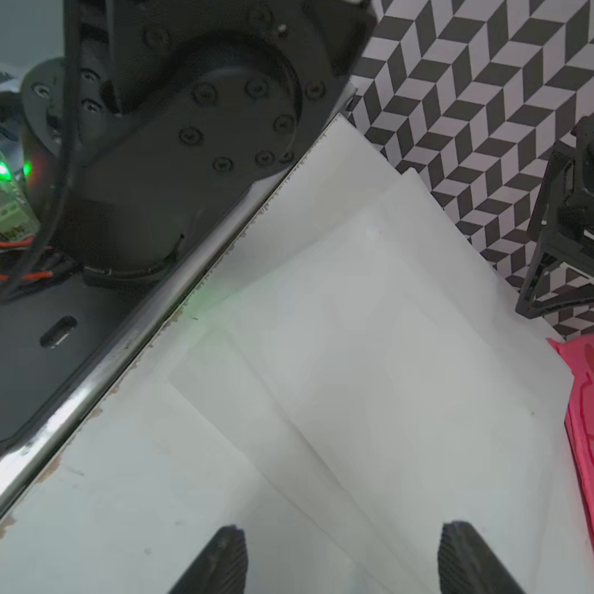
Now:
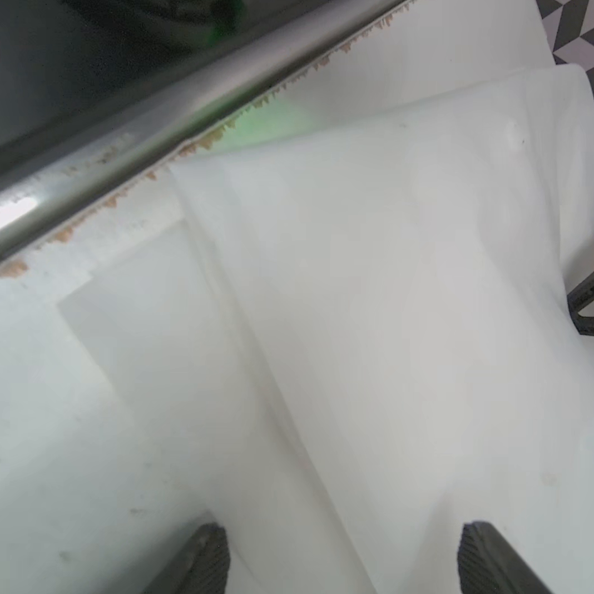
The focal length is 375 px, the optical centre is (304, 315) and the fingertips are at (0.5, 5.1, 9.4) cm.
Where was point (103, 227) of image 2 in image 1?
[154, 355]
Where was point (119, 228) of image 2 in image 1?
[168, 350]
